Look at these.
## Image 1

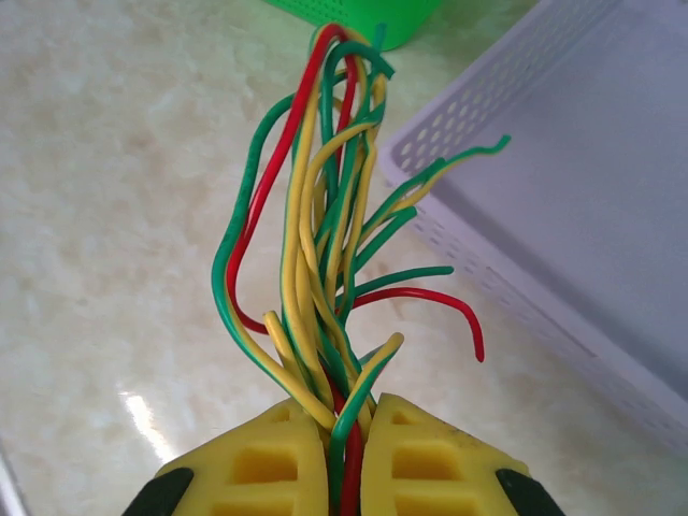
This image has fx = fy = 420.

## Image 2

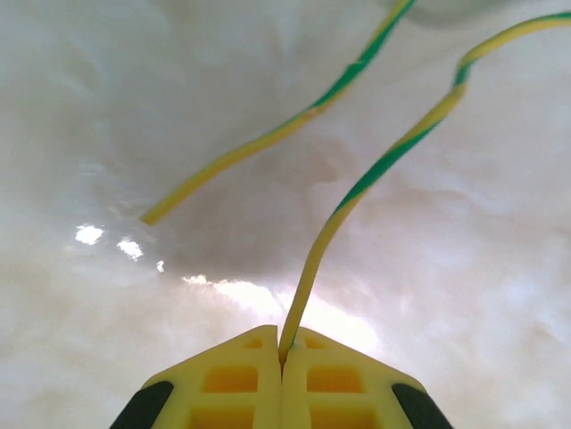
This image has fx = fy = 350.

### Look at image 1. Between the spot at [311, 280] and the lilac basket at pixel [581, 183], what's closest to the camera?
The spot at [311, 280] is the nearer one.

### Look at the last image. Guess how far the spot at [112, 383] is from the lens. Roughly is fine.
Maybe 12cm.

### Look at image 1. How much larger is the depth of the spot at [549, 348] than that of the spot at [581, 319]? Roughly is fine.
7cm.

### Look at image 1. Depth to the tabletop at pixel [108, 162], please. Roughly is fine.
The depth is 36cm.

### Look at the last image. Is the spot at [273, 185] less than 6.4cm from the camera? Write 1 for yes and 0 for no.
0

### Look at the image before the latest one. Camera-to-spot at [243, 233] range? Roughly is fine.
Depth: 9cm.

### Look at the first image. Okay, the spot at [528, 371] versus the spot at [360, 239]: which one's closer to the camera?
The spot at [360, 239] is the nearer one.

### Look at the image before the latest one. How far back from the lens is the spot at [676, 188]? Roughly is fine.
It's about 31cm away.

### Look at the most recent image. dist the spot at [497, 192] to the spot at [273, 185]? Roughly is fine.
~7cm

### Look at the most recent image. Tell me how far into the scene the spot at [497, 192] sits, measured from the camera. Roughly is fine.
It's 11cm away.

